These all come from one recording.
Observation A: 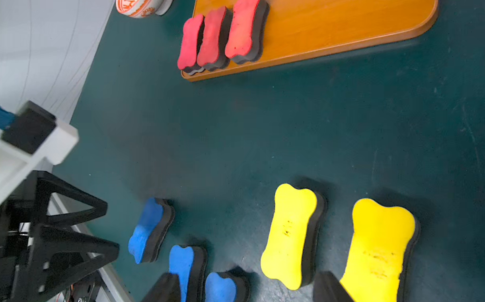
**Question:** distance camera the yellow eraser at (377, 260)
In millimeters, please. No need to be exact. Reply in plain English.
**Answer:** Approximately 176 millimeters.

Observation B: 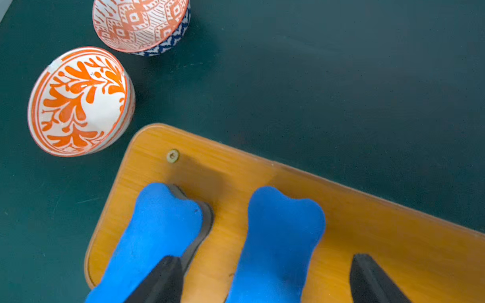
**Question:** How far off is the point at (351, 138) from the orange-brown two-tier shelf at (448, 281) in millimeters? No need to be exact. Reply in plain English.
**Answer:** 176 millimeters or so.

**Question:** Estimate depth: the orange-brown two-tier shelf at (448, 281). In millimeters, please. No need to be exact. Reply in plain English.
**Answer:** About 130 millimeters from the camera.

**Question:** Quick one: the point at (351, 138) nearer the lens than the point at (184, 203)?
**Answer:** No

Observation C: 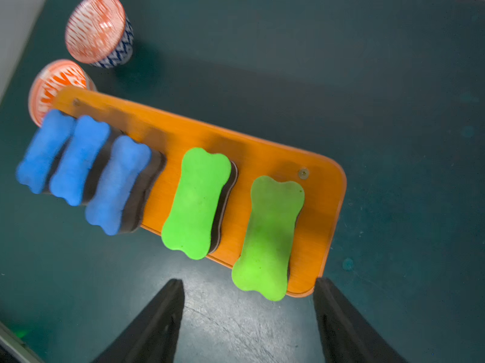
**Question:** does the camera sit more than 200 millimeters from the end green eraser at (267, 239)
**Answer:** No

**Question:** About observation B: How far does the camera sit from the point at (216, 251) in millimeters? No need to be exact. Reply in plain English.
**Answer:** About 153 millimeters.

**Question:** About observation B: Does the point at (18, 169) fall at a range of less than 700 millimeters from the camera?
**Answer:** Yes

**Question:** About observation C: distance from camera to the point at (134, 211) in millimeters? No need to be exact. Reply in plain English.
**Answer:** It's roughly 169 millimeters from the lens.

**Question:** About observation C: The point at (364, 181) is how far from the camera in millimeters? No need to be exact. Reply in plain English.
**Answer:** The point at (364, 181) sits about 279 millimeters away.

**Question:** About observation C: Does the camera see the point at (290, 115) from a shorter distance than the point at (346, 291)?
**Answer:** No

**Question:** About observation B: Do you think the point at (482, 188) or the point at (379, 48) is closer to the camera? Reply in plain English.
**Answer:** Should be the point at (482, 188).

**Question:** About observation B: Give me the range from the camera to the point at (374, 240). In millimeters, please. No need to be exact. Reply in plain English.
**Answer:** About 138 millimeters.

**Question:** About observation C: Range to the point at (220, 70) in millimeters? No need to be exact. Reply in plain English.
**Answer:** That's 349 millimeters.

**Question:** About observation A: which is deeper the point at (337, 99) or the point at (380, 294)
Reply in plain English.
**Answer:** It's the point at (337, 99).

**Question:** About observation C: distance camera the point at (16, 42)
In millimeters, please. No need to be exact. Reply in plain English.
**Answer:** The depth is 450 millimeters.

